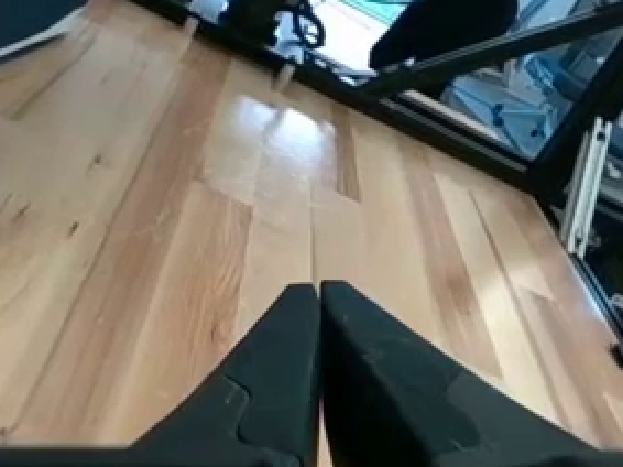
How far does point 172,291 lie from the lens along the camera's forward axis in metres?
0.378

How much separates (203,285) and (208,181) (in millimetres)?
116

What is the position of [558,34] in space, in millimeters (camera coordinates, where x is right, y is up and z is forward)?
(261, 213, 764)

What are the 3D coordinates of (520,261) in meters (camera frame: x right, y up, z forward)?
(0.187, -0.024, 0.662)

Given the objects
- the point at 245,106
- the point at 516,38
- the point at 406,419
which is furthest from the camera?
the point at 516,38

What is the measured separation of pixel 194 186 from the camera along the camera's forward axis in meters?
0.477

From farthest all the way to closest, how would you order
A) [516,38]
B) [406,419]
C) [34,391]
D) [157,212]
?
1. [516,38]
2. [157,212]
3. [34,391]
4. [406,419]

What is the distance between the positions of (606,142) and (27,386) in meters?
0.683

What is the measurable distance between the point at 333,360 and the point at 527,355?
0.461m

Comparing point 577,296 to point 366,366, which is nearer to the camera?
point 366,366

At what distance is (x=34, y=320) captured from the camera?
312 millimetres

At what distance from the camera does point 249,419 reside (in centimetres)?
6.5

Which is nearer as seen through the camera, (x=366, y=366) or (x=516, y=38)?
(x=366, y=366)

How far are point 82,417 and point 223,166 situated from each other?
266 mm

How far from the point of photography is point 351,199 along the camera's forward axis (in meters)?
0.587

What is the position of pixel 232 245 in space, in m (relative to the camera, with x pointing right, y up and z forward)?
(-0.050, -0.007, 0.442)

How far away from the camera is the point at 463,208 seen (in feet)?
2.287

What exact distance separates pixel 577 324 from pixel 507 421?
0.579m

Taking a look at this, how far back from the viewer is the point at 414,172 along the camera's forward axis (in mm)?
712

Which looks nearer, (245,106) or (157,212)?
(157,212)

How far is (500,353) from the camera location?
502mm

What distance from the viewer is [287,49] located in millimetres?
752

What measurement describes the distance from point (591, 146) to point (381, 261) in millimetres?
374
